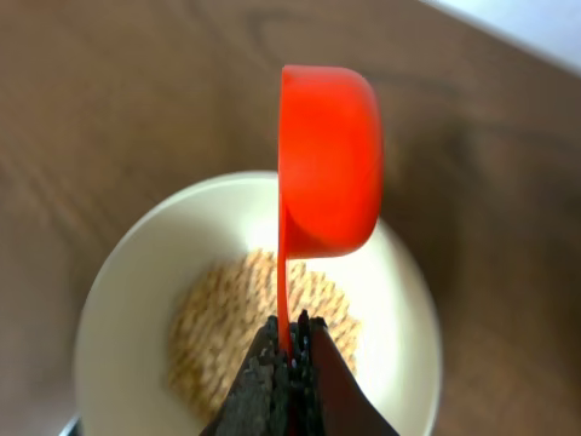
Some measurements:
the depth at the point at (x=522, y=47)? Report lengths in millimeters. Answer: 330 mm
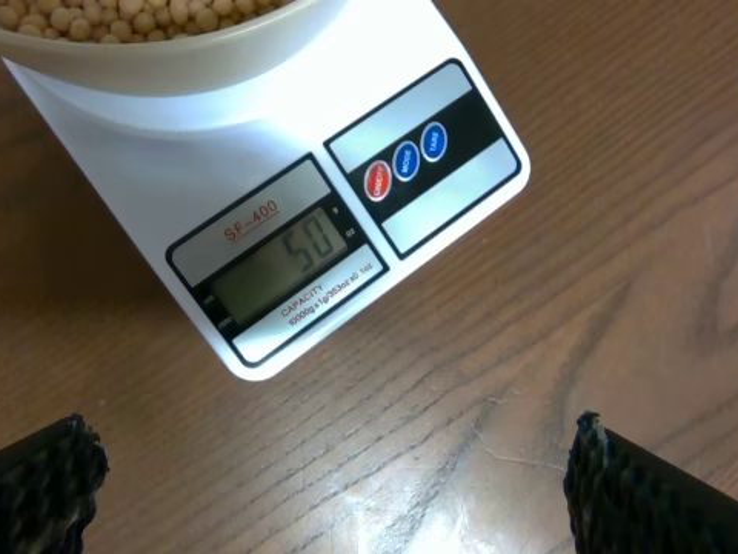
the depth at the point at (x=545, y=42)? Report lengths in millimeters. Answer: 242 mm
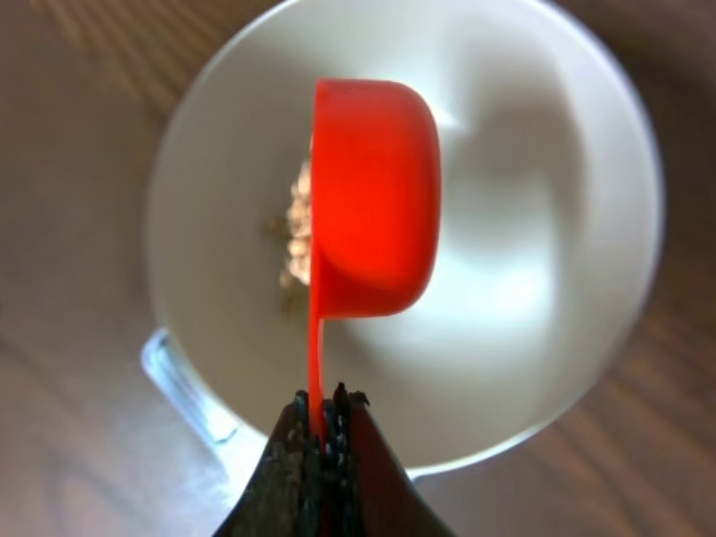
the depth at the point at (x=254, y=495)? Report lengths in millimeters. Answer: 64 mm
